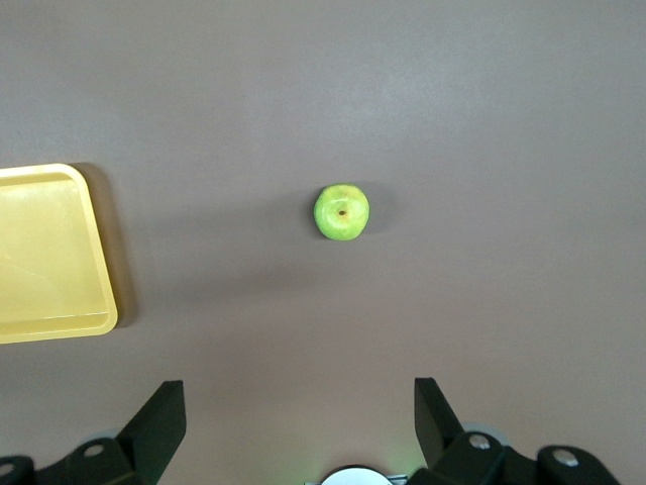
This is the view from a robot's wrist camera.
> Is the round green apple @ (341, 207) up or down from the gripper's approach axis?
up
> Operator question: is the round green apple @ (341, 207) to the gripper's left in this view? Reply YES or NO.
NO
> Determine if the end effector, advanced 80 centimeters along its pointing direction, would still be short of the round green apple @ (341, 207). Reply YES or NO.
NO
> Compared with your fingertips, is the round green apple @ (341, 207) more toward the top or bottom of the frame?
top
